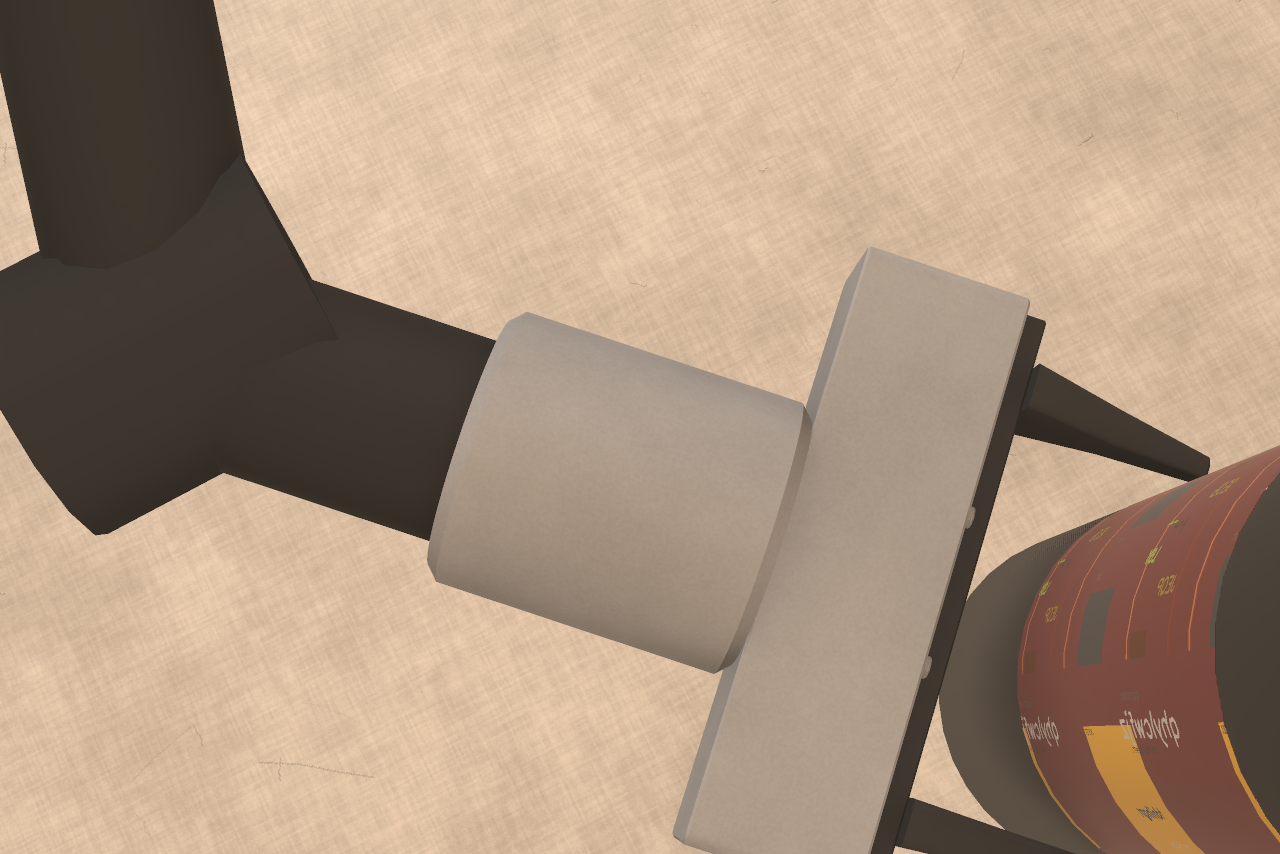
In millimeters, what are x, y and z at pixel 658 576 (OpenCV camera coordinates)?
(4, 31, 360)

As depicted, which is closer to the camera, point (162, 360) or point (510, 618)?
point (162, 360)

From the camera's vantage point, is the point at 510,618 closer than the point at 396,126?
Yes

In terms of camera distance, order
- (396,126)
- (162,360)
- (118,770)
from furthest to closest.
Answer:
(396,126) > (118,770) > (162,360)

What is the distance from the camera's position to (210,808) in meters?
0.666

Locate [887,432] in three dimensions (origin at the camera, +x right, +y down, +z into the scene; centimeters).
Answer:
(5.4, 0.1, 37.8)

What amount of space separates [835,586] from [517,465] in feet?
0.239

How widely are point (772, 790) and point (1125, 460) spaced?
0.114 meters

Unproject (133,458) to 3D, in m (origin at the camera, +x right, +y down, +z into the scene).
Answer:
(-0.106, 0.007, 0.366)

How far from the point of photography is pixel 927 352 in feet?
1.251

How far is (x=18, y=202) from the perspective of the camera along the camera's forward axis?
0.721 m

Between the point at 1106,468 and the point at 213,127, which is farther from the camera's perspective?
the point at 1106,468

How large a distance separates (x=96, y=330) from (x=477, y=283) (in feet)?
1.178

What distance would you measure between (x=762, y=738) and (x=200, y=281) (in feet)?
0.493

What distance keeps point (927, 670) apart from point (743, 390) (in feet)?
0.234

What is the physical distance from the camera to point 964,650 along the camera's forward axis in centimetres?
44.0

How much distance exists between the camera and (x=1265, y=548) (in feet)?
0.861

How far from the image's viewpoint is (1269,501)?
27.2cm

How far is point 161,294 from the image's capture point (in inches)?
14.18

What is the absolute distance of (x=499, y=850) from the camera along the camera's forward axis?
66.2 centimetres

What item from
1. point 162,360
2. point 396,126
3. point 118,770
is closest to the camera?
point 162,360

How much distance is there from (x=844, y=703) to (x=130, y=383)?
0.163m

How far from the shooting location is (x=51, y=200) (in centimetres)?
36.4
